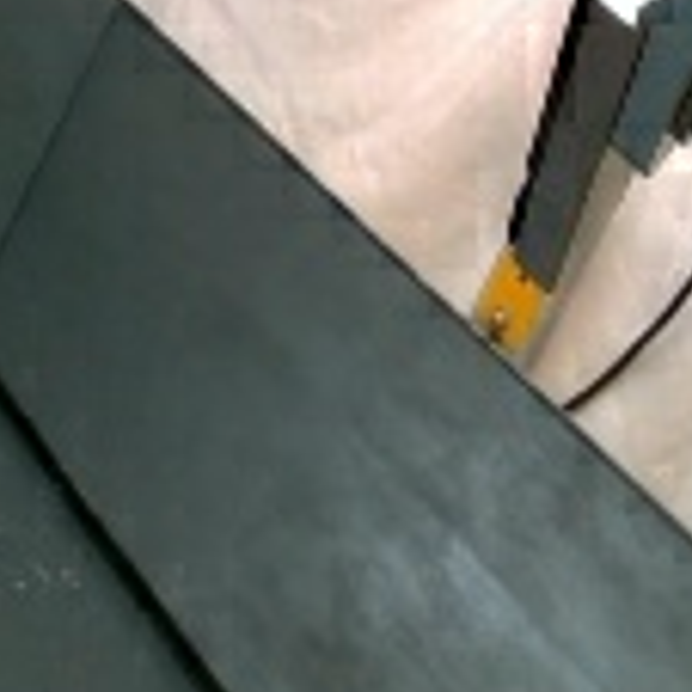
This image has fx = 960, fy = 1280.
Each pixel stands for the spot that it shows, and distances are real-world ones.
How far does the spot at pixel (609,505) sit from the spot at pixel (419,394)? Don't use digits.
One hundred millimetres.
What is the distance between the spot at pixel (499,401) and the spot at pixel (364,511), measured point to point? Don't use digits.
Eighty-six millimetres.
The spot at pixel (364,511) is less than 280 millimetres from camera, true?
No.
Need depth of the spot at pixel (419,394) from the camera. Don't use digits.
Five hundred eleven millimetres.
